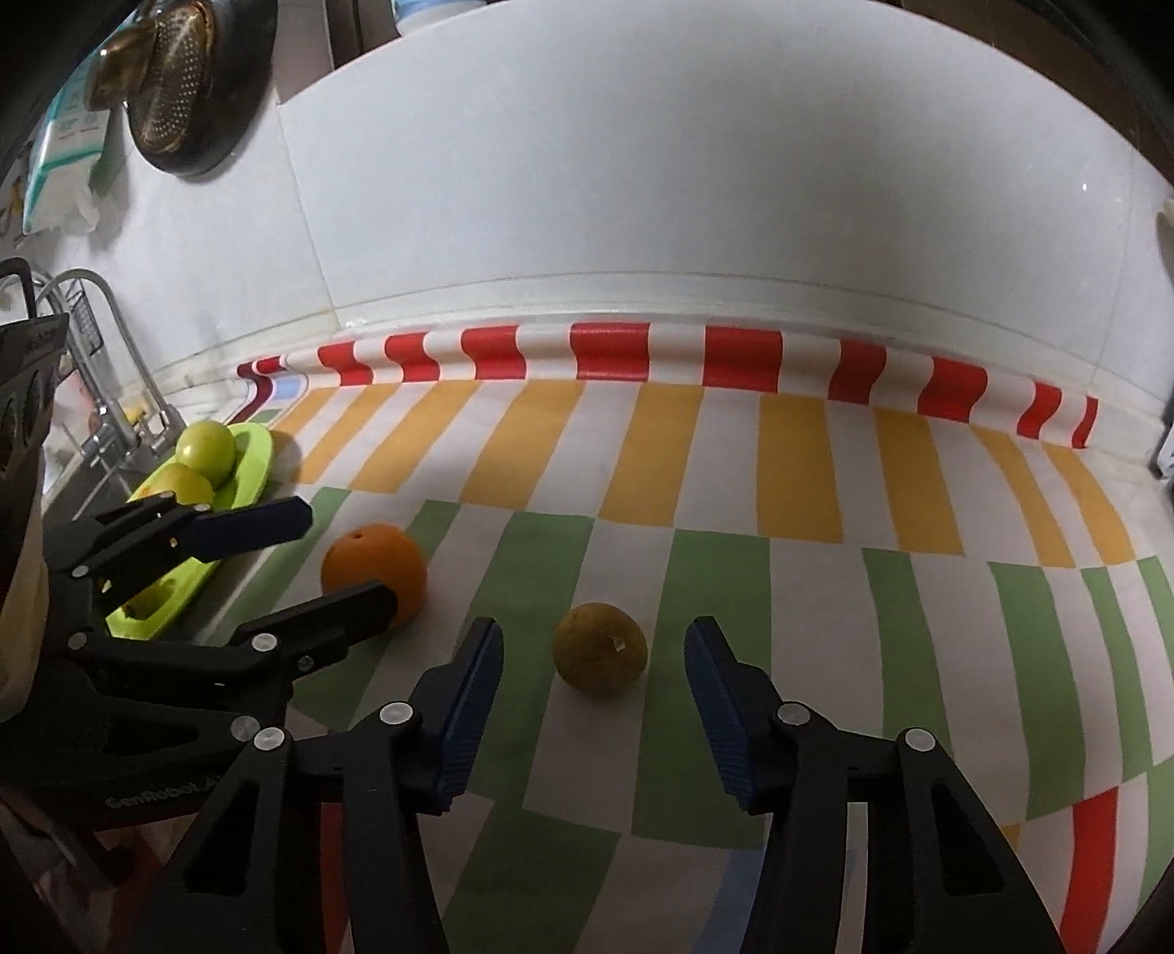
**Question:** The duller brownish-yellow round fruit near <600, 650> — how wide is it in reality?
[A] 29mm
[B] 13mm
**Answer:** [A]

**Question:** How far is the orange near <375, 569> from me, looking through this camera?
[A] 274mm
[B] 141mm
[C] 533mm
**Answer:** [B]

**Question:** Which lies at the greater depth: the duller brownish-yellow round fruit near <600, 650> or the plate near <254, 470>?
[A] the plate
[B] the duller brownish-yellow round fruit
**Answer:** [A]

